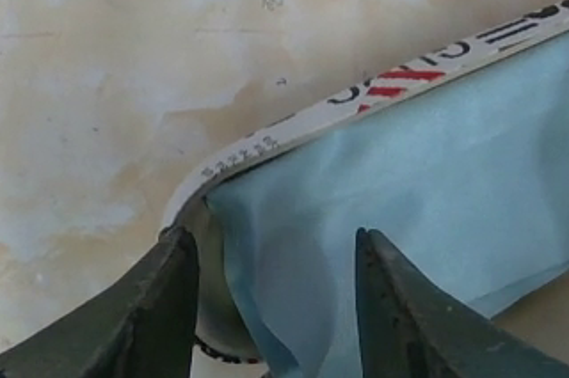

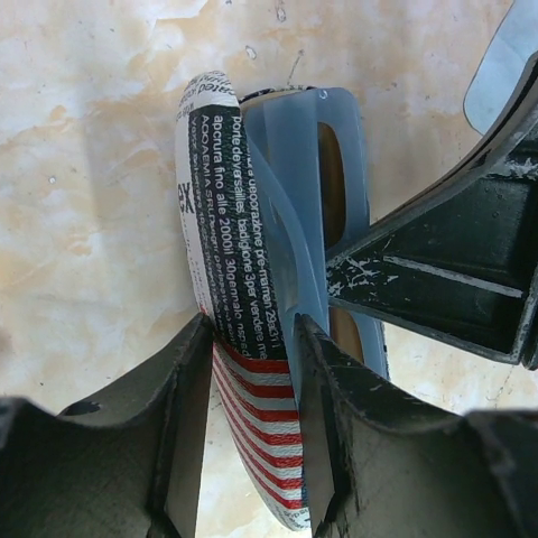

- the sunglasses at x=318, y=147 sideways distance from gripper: right 0.024 m
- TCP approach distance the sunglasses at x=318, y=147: 0.061 m
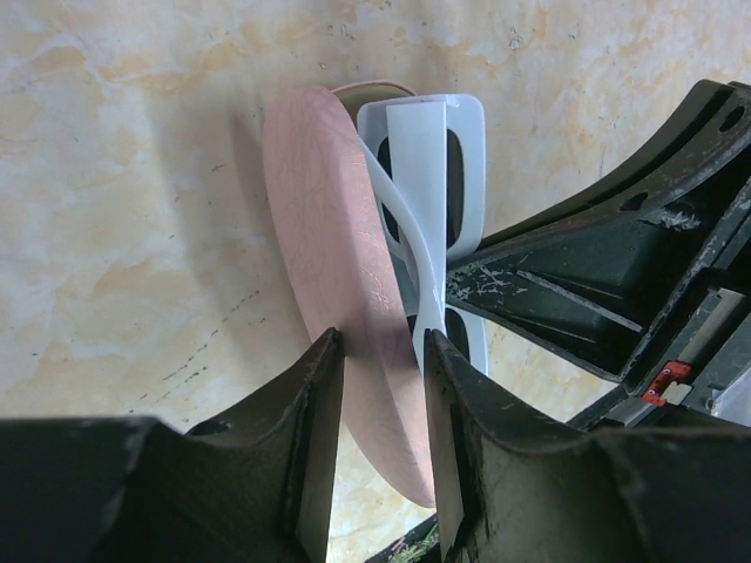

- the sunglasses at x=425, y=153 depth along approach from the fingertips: 0.048 m
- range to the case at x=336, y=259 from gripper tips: 0.032 m
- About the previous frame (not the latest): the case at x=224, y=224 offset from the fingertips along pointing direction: 0.014 m
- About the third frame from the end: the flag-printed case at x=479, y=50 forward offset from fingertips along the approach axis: 0.053 m
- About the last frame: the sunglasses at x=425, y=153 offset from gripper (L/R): right 0.013 m
